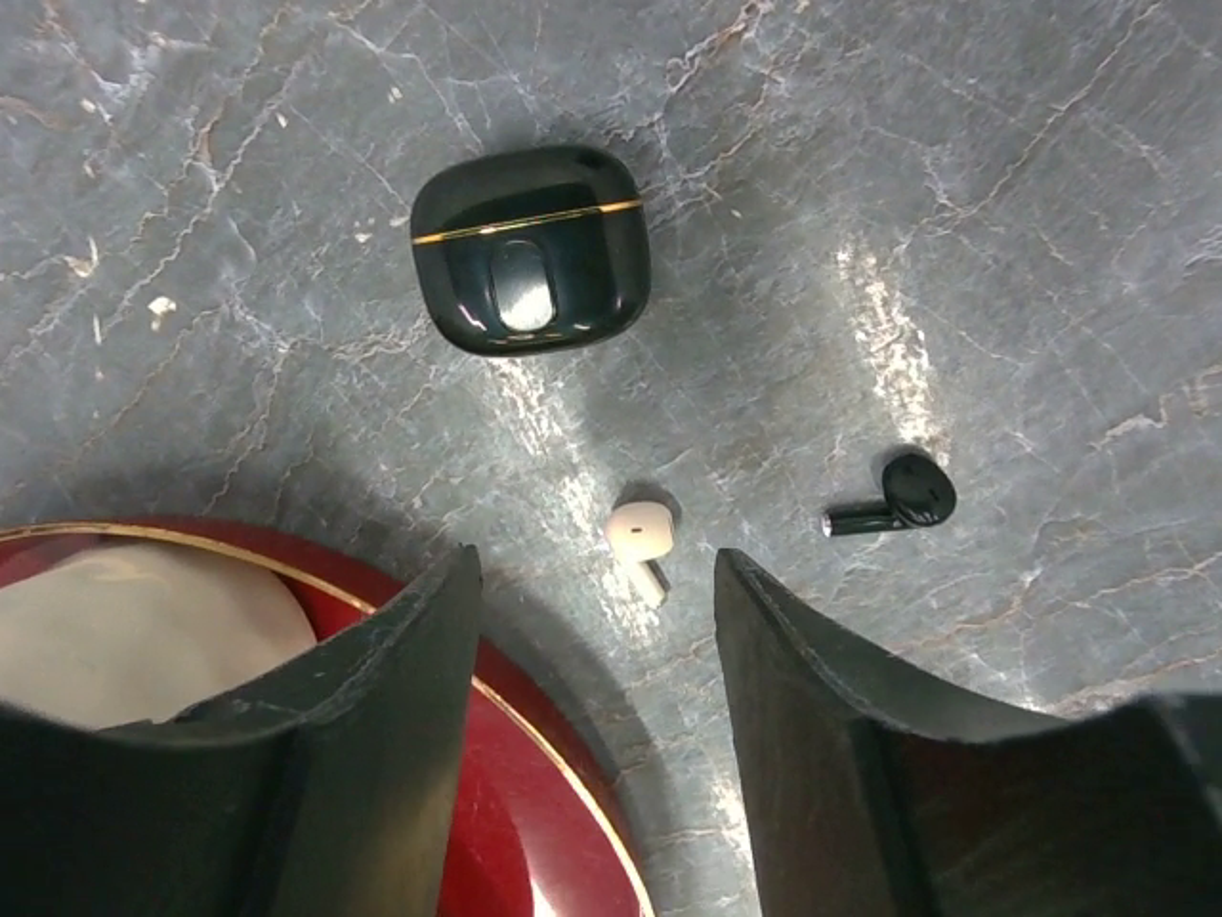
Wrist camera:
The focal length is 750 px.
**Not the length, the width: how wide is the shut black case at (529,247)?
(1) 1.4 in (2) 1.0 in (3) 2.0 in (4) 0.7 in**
3

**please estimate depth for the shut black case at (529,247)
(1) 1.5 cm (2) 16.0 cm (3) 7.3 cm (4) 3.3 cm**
2

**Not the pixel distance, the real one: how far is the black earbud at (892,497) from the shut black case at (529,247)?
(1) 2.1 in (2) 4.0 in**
2

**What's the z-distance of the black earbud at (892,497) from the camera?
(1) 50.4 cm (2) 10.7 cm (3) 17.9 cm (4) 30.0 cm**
3

